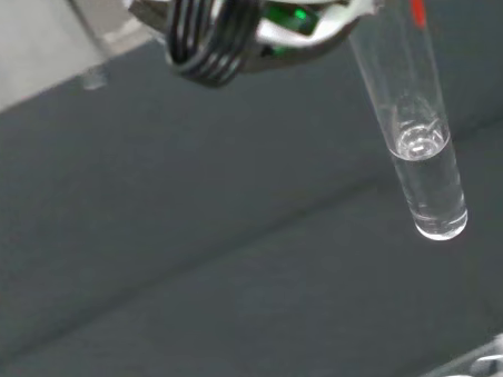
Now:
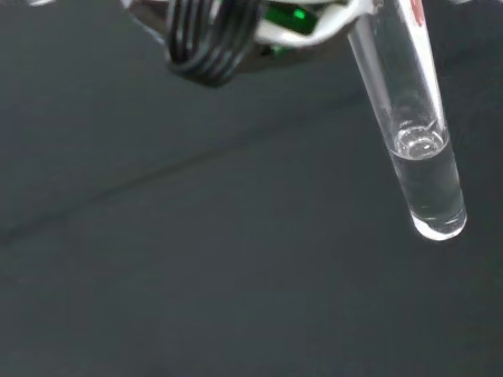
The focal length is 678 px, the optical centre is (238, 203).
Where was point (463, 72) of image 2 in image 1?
out of view
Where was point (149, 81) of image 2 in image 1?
[443, 40]
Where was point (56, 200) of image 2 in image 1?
[372, 164]
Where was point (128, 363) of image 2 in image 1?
[484, 315]
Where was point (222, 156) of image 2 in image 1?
out of view
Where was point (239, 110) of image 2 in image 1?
out of view
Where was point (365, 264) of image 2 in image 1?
out of view
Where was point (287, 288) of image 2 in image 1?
out of view
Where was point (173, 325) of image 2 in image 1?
out of view
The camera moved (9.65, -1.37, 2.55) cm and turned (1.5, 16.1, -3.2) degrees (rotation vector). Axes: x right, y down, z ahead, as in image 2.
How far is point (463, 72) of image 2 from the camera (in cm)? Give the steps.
Match in image 1: out of view, so can't triangulate
Depth ≈ 62.5 cm
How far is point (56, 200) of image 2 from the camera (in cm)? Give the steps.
Match in image 1: (372, 164)
Lens distortion: small
With the camera's turn undone = (372, 164) rotated by (-1.5, -16.1, 3.2) degrees = (181, 184)
Parallax in x = 181 - 56 = 125 px
Pixels from centre = 181 - 238 = -57 px
Depth = (focal length × move right - pixels from centre × move ahead) / parallax = (678 × 9.65 - (-57) × 2.55) / 125 = (6542.7 - (-145.35)) / 125 = 6688.05 / 125 = 53.5 cm
